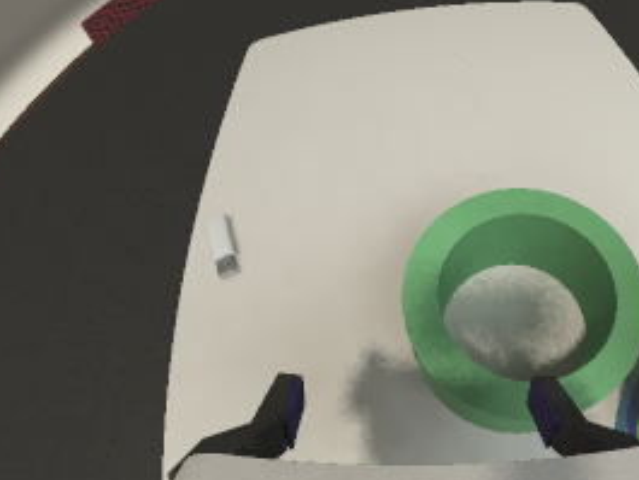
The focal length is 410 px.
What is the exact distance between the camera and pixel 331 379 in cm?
20.3

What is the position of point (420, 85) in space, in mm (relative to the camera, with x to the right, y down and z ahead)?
(76, -123, 305)

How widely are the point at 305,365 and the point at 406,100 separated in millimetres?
207

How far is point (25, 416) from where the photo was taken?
25.8 centimetres

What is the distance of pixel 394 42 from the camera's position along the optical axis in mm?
351

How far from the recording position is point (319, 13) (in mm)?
428

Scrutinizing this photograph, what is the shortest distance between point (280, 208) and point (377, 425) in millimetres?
152

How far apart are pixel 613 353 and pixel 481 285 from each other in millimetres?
87

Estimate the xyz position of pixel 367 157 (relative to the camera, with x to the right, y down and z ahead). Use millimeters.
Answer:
(32, -56, 277)

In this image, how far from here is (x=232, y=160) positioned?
12.51 inches

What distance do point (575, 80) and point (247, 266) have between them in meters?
0.284

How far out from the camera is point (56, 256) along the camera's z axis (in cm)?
33.9

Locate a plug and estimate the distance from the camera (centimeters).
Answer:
[223, 244], 26.0 centimeters

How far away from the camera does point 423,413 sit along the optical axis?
179 millimetres

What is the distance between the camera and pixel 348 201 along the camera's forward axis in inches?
10.27
